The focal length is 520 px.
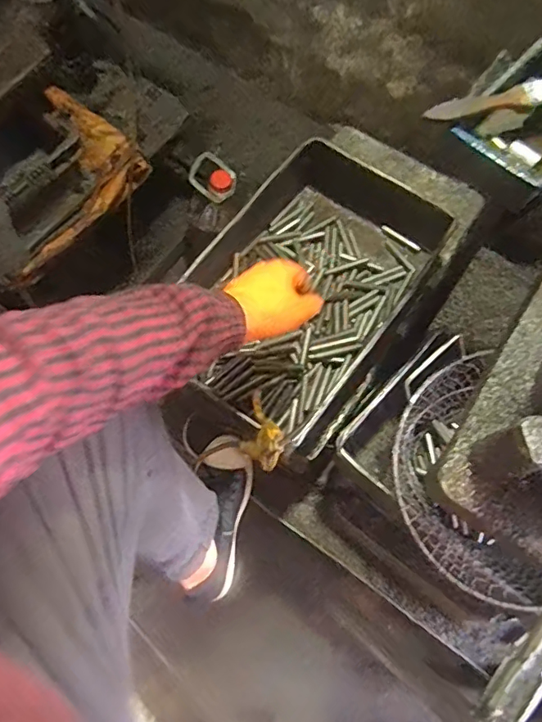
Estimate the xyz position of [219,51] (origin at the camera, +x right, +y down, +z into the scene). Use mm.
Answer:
(-172, -1041, 1758)

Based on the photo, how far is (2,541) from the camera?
0.486 meters

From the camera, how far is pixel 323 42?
4.920 ft

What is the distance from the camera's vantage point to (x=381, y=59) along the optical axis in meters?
1.420

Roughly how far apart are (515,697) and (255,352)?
0.541m

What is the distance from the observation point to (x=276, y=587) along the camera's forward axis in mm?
1254

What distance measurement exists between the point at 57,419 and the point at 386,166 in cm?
81.0

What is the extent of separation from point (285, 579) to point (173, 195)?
119.7 cm

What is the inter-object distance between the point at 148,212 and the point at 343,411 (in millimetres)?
1176

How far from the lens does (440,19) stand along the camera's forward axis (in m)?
1.230

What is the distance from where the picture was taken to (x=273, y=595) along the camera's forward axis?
1261 mm

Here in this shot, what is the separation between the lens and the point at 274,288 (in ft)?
1.840

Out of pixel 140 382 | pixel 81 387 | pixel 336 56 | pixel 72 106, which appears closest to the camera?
pixel 81 387

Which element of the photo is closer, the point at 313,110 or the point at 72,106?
the point at 72,106

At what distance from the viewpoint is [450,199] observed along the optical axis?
3.102ft

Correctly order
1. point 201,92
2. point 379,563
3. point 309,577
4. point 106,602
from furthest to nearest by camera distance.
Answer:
1. point 201,92
2. point 309,577
3. point 379,563
4. point 106,602

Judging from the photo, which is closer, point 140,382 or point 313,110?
point 140,382

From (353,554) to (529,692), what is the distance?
1.859ft

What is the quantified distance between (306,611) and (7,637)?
91.6 cm

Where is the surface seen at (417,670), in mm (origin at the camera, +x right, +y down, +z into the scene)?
(331, 700, 1186)

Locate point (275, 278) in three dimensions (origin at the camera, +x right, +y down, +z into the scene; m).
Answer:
(0.005, -0.090, 0.573)

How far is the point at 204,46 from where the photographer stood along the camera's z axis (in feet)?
5.777
